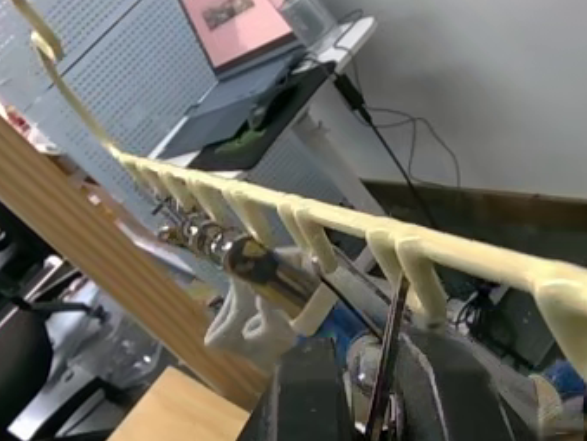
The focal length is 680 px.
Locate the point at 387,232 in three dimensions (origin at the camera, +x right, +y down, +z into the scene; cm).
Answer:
(1.5, 0.2, 11.0)

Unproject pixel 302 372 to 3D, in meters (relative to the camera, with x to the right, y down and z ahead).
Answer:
(0.001, 0.018, 0.080)

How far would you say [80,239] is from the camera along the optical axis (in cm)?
39.7

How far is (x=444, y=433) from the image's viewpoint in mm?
69

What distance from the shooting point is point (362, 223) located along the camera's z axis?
4.67 inches

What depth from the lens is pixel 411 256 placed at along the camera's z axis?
10.4 centimetres

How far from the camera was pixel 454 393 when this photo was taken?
74 millimetres

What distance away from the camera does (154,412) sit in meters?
0.65

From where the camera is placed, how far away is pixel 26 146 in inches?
15.14

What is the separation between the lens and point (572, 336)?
8.6 cm

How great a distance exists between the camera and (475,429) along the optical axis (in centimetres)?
6.9
